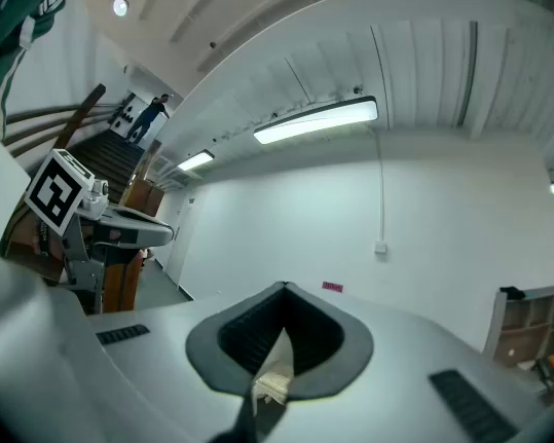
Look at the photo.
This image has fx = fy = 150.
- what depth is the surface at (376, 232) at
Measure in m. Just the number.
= 1.091
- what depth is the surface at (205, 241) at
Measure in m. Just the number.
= 2.423
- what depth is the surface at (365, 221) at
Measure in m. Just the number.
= 1.168
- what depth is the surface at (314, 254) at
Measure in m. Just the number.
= 1.345
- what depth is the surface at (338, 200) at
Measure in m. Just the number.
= 1.357
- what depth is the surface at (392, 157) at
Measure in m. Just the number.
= 1.151
